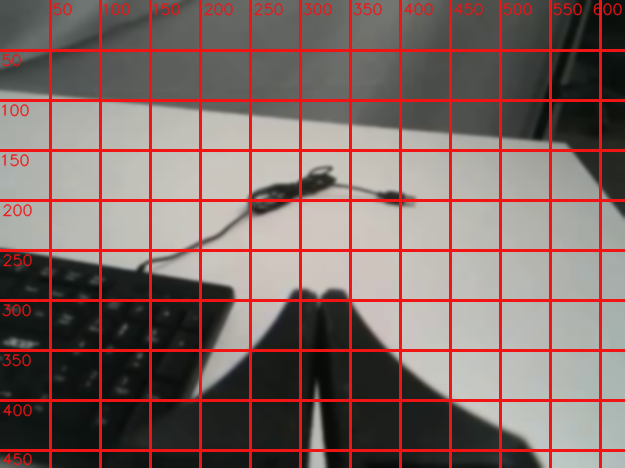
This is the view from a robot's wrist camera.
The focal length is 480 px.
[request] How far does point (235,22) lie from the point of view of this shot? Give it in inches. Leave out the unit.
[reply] 37.4
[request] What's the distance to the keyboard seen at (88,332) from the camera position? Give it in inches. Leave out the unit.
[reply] 11.9
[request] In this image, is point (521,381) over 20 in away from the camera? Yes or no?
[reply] no
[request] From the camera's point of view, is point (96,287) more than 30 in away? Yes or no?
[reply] no
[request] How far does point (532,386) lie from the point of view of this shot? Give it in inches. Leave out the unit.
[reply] 12.1
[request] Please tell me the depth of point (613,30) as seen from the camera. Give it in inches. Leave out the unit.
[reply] 85.4
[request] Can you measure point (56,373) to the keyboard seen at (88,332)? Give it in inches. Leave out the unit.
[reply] 1.3
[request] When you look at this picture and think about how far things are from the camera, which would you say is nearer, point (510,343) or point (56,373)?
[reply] point (56,373)
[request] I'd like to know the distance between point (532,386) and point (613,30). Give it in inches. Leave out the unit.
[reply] 94.7
